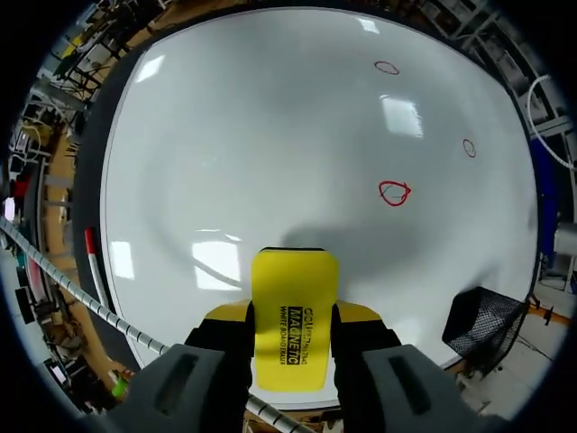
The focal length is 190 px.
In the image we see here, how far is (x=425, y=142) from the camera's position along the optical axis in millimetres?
154

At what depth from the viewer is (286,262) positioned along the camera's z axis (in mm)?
95

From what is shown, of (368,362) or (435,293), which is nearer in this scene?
(368,362)

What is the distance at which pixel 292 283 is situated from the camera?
93mm

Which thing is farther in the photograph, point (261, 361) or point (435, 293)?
point (435, 293)

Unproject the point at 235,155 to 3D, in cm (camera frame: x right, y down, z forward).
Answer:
(-5.1, -5.7, 15.6)

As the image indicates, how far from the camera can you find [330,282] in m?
0.093

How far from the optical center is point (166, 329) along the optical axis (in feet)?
0.518

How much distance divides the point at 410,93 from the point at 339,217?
0.177m

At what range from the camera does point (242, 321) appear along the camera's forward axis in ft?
0.247

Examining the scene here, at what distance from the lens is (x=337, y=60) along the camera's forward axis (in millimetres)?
154

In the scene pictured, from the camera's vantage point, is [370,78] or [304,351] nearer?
[304,351]

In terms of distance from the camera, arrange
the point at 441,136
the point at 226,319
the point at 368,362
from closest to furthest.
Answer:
the point at 368,362, the point at 226,319, the point at 441,136

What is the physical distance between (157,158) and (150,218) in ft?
0.211

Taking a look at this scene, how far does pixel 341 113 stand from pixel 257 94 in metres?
0.084

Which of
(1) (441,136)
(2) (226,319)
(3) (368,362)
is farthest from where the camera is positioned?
(1) (441,136)

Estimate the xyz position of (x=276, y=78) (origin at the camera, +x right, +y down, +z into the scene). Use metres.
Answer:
(-0.017, -0.145, 0.155)

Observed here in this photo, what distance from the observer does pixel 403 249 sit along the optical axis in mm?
155

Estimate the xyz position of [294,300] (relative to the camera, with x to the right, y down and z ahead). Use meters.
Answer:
(0.001, 0.041, 0.091)

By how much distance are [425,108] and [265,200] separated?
0.693 ft

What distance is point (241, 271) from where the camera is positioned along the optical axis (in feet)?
0.514

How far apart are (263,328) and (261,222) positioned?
88mm

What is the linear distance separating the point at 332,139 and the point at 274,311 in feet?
0.467
